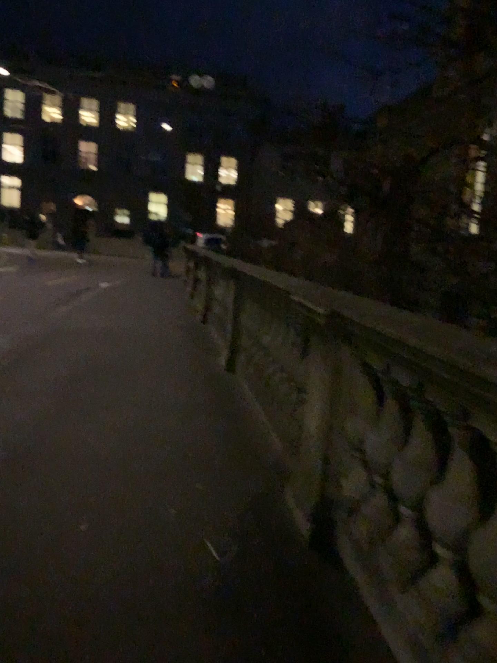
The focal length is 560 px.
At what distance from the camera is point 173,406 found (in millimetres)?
4355

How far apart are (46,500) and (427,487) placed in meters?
1.85

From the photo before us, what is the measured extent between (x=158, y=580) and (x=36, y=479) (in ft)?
3.75

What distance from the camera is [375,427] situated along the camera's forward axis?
2342 millimetres

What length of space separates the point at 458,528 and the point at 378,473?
625 mm

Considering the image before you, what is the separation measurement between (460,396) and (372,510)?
874mm

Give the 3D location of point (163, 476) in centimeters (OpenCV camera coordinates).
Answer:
(-47, 85, 308)

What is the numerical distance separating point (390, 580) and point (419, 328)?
0.89m

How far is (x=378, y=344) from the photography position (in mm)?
2180

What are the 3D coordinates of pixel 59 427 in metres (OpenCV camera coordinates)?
(-1.28, 0.70, 3.78)

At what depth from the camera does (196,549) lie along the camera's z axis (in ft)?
7.81

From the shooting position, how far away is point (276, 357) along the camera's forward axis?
4.29m

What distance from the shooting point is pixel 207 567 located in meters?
2.25

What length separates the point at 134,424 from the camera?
3.88 metres

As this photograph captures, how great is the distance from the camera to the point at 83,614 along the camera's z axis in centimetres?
194

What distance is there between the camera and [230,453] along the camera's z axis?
3473mm

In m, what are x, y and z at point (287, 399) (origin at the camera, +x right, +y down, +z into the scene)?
(0.28, 0.52, 3.84)

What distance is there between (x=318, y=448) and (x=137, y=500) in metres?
0.99
